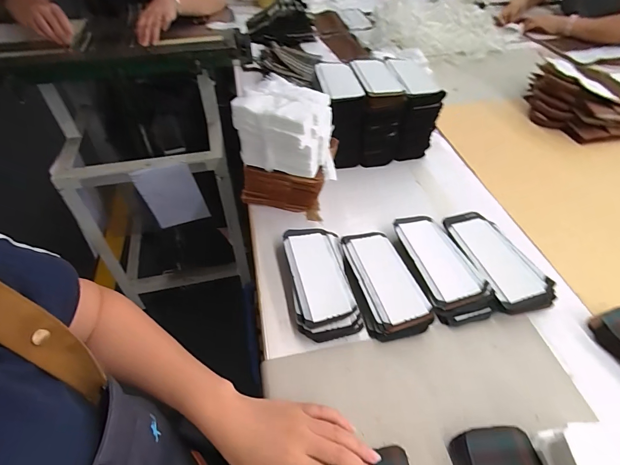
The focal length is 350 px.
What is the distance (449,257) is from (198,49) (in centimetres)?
70.8

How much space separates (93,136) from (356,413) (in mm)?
1180

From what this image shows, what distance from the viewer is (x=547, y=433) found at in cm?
36.8

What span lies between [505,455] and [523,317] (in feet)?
0.641

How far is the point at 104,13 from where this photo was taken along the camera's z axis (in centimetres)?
96.8

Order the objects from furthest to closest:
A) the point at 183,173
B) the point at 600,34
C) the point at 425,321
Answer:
the point at 600,34, the point at 183,173, the point at 425,321

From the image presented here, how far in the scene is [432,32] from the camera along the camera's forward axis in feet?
3.594

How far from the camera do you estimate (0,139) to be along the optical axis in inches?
32.47

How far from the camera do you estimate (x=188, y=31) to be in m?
0.830

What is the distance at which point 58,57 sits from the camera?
75.9cm

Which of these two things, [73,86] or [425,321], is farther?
[73,86]

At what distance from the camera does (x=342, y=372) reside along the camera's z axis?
0.425 m

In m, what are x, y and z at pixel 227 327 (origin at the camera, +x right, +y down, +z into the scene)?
(-0.284, 0.325, 1.201)

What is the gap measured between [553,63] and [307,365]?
94.5cm

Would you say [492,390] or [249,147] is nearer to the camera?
[492,390]

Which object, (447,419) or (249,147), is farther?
(249,147)

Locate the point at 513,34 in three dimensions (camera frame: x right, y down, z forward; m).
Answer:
(0.702, -0.683, 1.203)

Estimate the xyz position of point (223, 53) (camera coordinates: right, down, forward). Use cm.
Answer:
(-19.7, -40.7, 79.4)

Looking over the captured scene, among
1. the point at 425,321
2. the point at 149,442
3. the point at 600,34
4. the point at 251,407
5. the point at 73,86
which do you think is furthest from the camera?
the point at 600,34

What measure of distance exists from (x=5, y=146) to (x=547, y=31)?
164.7 centimetres

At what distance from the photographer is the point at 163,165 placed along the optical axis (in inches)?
34.10

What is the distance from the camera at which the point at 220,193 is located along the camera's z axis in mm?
998

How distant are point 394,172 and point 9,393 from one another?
644 mm
